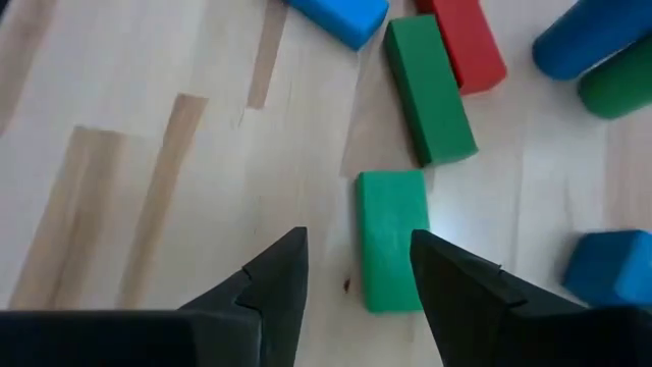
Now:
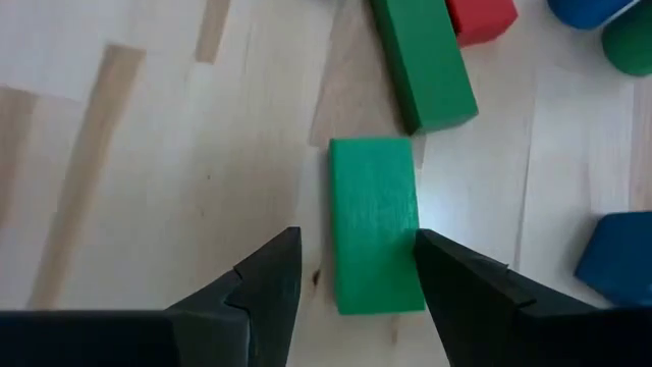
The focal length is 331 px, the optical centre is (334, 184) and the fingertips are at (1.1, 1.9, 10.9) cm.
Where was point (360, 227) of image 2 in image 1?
[384, 242]
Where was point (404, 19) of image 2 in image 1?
[416, 75]
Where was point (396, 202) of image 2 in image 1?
[413, 221]
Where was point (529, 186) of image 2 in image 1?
[521, 209]
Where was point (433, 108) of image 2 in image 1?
[441, 146]
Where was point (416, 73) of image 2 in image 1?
[426, 119]
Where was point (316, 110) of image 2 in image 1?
[345, 148]
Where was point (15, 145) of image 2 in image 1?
[106, 175]
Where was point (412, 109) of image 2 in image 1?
[423, 147]
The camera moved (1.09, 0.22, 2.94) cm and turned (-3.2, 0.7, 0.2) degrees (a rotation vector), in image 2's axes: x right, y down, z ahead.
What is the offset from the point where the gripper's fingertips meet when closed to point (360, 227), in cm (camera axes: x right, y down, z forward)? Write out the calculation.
Same point in image 1: (384, 242)
Lens distortion: small
Without the rotation = (384, 242) rotated by (3.2, -0.7, -0.2) degrees = (380, 223)
Shift in x = 380 − 360 = 20 px
Pixels from centre = 380 − 334 = 46 px
Depth = (focal length × move right − pixels from centre × move ahead) ÷ shift = (331 × 1.09 − 46 × 2.94) ÷ 20 = (360.79 − 135.24) ÷ 20 = 225.55 ÷ 20 = 11.3 cm
Right of the camera = (x − centre x) × depth ÷ focal length = (360 − 334) × 11.3 ÷ 331 = 0.9 cm
Down from the camera = (y − centre y) × depth ÷ focal length = (227 − 184) × 11.3 ÷ 331 = 1.5 cm
From the fingertips = (right, down, depth) − fingertips = (0.9, 1.5, 11.3) − (1.1, 1.9, 10.9) = (-0.2, -0.4, 0.4) cm
If I closed now, would that point be between the fingertips? yes
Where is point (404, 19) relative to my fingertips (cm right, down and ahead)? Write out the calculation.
Same point in image 1: (416, 75)
Lens distortion: small
Without the rotation = (416, 75) rotated by (3.2, -0.7, -0.2) degrees = (413, 54)
Shift in y = 54 − 19 = 35 px
Pixels from centre = 54 − 184 = -130 px
Depth = (focal length × move down − pixels from centre × move ahead) ÷ shift = (331 × 0.22 − (-130) × 2.94) ÷ 35 = (72.82 − (-382.2)) ÷ 35 = 455.02 ÷ 35 = 13.0 cm
Right of the camera = (x − centre x) × depth ÷ focal length = (404 − 334) × 13.0 ÷ 331 = 2.7 cm
Down from the camera = (y − centre y) × depth ÷ focal length = (19 − 184) × 13.0 ÷ 331 = -6.5 cm
From the fingertips = (right, down, depth) − fingertips = (2.7, -6.5, 13.0) − (1.1, 1.9, 10.9) = (1.6, -8.4, 2.1) cm
If I closed now, would that point be between the fingertips? no
